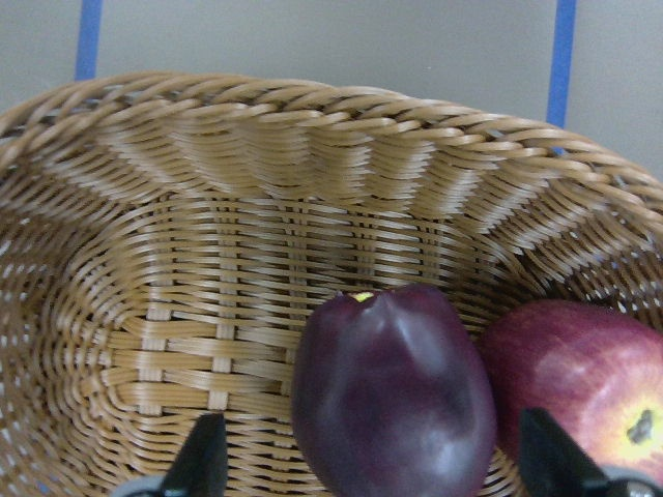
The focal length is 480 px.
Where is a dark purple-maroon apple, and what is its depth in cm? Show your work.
Pixel: (395, 409)
Opposite edges: (292, 390), (489, 390)
Size in pixels = 489 - 292 = 197 px
Actual size ≈ 7.2 cm
Distance from the camera = focal length * actual size / size in pixels = 480 * 7.2 / 197 = 17.5 cm
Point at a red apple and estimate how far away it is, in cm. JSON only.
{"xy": [581, 361], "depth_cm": 17.2}
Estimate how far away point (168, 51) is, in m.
0.237
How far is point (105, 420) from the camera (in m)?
0.230
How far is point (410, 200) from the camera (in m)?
0.218
